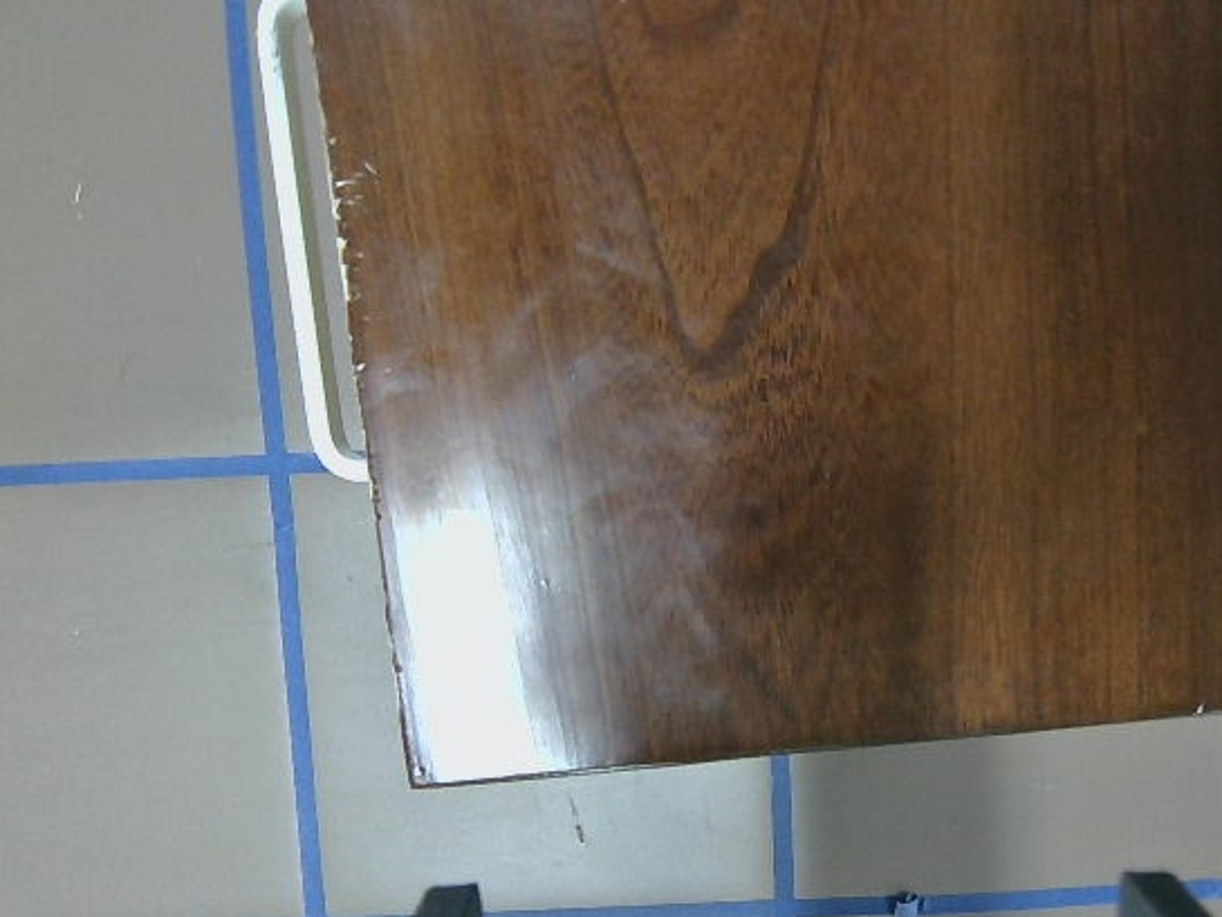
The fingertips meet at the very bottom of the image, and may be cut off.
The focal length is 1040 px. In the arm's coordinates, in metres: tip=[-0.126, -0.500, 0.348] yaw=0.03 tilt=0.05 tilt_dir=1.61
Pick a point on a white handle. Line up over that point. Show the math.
White handle: pixel (290, 176)
Spot straight below the gripper: (759, 695)
Offset right in the picture: about -0.150 m
Offset up in the picture: about 0.166 m
Picture right, in the arm's axes = (cos(yaw), sin(yaw)) = (cos(0.03), sin(0.03)) = (1.000, 0.030)
Picture up, in the arm's axes = (-sin(yaw), cos(yaw)) = (-0.030, 1.000)
Move = offset right * picture right + offset up * picture up = -0.150 * (1.000, 0.030) + 0.166 * (-0.030, 1.000) = (-0.155, 0.162) m
Target = tip + move = (-0.126, -0.500) + (-0.155, 0.162) = (-0.281, -0.338) m
Length of the move = sqrt((-0.155)^2 + 0.162^2) = 0.224 m
Already lined up (within 0.02 m)? 0.224 >= 0.02, so no
